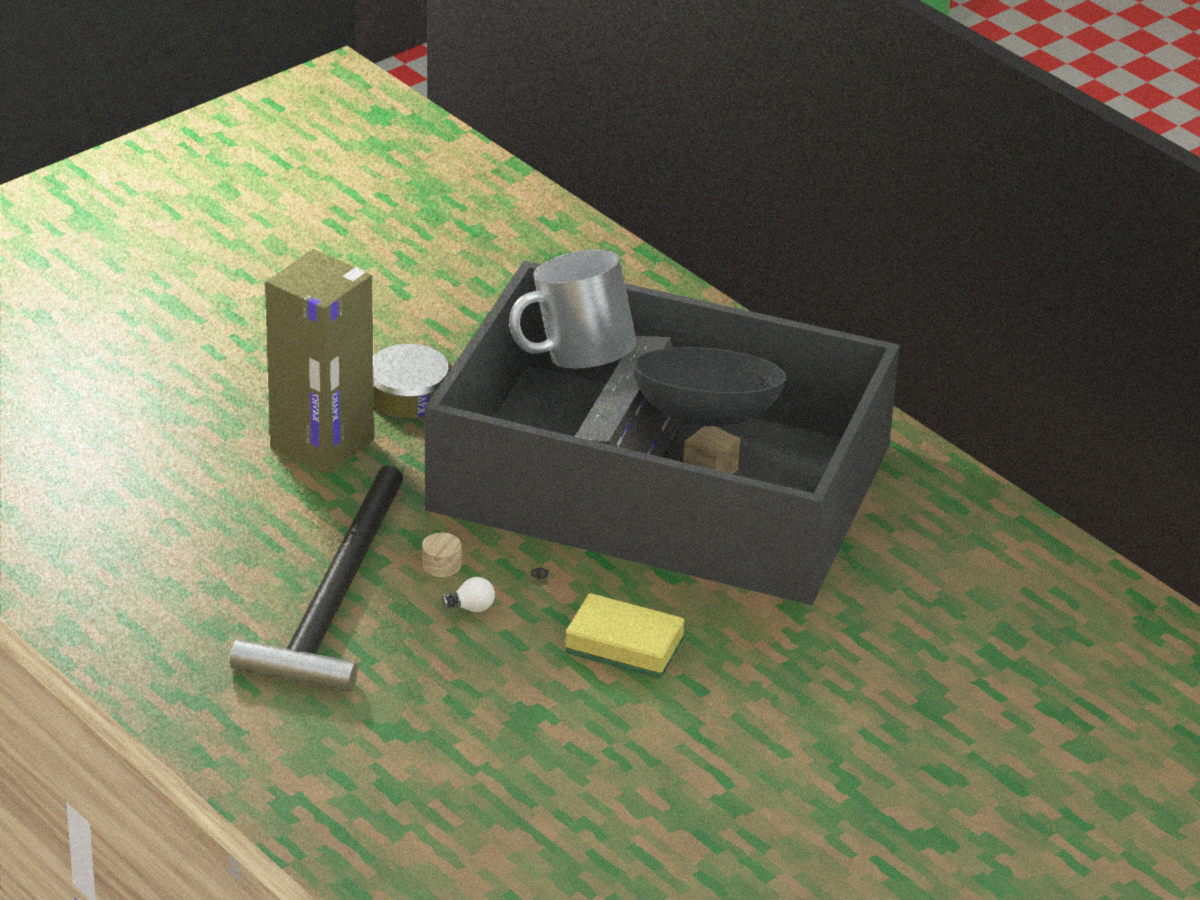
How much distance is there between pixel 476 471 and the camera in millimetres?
3323

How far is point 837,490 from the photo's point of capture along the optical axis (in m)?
3.27

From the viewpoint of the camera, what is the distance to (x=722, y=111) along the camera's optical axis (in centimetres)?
377.6

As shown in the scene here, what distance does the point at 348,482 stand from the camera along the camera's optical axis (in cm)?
340.3

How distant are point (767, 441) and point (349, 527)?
429 mm

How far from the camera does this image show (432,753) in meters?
3.10

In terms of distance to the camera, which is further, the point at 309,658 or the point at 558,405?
the point at 558,405

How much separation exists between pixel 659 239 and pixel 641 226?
30mm

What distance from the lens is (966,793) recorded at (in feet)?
10.11

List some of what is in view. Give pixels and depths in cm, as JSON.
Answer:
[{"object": "cube", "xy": [713, 450], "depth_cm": 339.2}, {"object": "sponge", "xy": [624, 635], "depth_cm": 319.4}]

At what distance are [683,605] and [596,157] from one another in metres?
0.85

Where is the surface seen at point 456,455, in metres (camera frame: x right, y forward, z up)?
(-0.133, 3.320, -0.005)

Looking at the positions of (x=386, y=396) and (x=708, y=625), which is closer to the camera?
(x=708, y=625)

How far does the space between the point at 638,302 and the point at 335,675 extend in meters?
0.54

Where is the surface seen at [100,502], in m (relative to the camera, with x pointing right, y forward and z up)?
(-0.468, 3.367, -0.049)

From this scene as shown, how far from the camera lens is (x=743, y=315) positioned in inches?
135.16

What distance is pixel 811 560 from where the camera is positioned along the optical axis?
3.25 m
